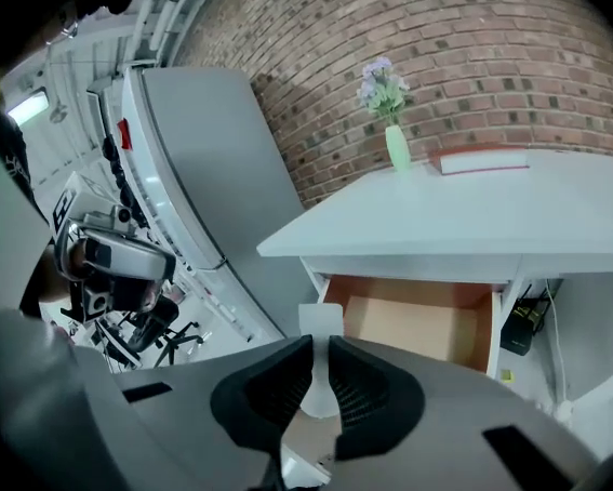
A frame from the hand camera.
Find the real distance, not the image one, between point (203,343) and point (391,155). Approximately 70.9 inches.
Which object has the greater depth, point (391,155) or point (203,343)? Point (203,343).
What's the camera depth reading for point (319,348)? Approximately 4.2 inches.
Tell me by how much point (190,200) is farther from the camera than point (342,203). Approximately 6.6 inches.
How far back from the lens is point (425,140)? Approximately 18.7 inches.
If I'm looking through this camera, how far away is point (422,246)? Approximately 4.4 inches.
